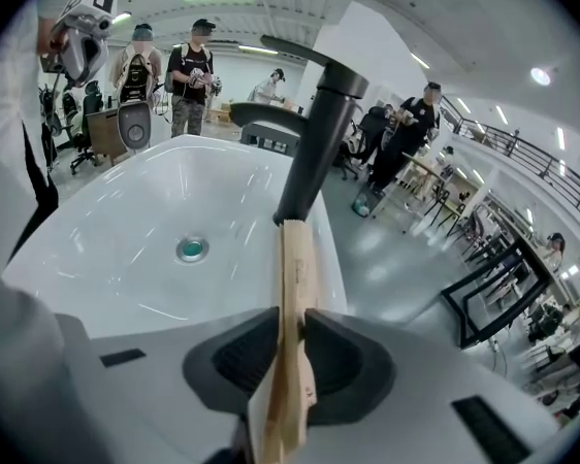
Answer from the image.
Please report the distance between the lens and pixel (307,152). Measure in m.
0.143 metres

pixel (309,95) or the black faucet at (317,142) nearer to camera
the black faucet at (317,142)

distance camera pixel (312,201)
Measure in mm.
177 millimetres

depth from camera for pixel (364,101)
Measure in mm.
2487 millimetres

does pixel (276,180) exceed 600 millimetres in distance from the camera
no

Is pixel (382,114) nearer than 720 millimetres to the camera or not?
no

